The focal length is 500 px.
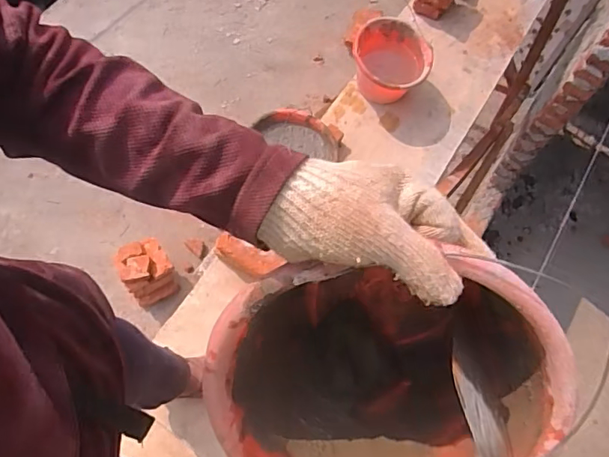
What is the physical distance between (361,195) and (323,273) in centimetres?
6.2

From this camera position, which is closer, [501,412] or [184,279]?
[501,412]

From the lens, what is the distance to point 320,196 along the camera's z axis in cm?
28.5

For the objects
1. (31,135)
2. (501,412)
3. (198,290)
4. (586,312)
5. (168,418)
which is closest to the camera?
(31,135)

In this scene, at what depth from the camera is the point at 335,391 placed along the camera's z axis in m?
0.480

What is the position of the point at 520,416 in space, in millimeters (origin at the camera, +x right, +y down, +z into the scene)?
(161, 140, 386)

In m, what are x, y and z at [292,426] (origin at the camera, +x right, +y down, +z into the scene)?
(-0.011, 0.172, 0.446)

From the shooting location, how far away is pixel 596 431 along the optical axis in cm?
228.9

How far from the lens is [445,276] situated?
298mm

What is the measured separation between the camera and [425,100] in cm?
155.6

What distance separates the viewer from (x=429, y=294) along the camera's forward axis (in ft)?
0.983

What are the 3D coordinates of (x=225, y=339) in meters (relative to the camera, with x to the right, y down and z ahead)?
(-0.056, 0.078, 0.358)

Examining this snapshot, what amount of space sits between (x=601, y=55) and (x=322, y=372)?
1.685 m

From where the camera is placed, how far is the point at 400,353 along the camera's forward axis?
0.513 metres

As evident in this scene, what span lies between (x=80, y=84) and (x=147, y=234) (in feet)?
8.120

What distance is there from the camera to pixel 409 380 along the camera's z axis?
50.4 cm

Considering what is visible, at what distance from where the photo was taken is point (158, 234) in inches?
104.41

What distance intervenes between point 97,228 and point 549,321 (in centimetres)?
269.2

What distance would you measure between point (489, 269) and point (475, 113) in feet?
4.476

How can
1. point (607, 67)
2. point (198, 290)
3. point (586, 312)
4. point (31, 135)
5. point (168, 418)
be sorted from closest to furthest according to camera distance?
point (31, 135), point (168, 418), point (198, 290), point (607, 67), point (586, 312)

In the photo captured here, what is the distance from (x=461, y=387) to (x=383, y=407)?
0.170m

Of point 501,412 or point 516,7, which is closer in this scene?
point 501,412
